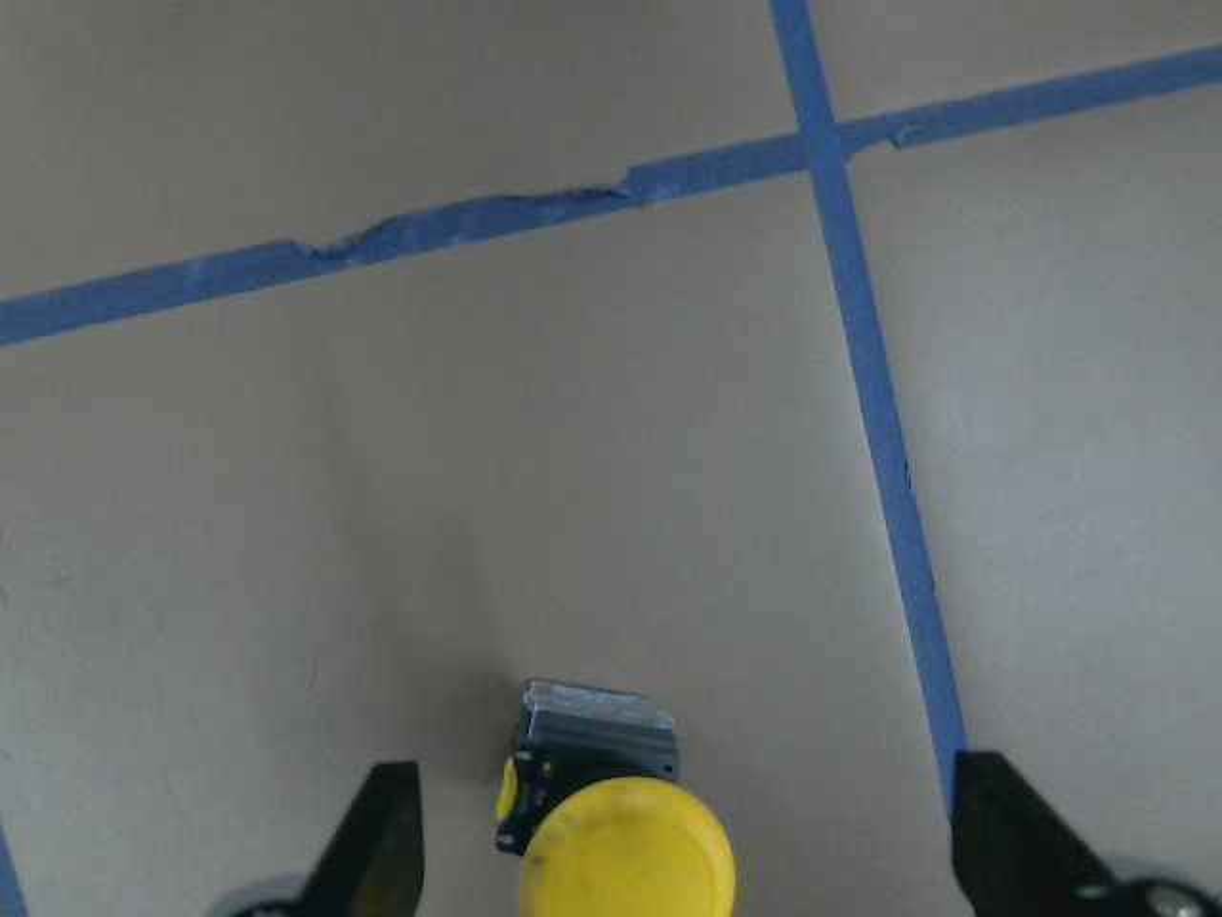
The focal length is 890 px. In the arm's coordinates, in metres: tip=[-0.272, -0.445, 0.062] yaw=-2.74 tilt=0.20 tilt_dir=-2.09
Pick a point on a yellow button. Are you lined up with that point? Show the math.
Yellow button: pixel (621, 845)
Spot straight below the gripper: (680, 780)
Error right in the image ≈ -0.013 m
Error up in the image ≈ -0.007 m
Image right, in the arm's axes = (cos(yaw), sin(yaw)) = (cos(-2.74), sin(-2.74)) = (-0.920, -0.391)
Image up, in the arm's axes = (-sin(yaw), cos(yaw)) = (0.391, -0.920)
Move = error right × image right + error up × image up = -0.013 × (-0.920, -0.391) + (-0.007) × (0.391, -0.920) = (0.009, 0.012) m
New position = tip + move = (-0.272, -0.445) + (0.009, 0.012) = (-0.263, -0.433) m
Distance to move = √(0.009² + 0.012²) = 0.015 m
Lined up (within 0.02 m)? 0.015 < 0.02, so yes
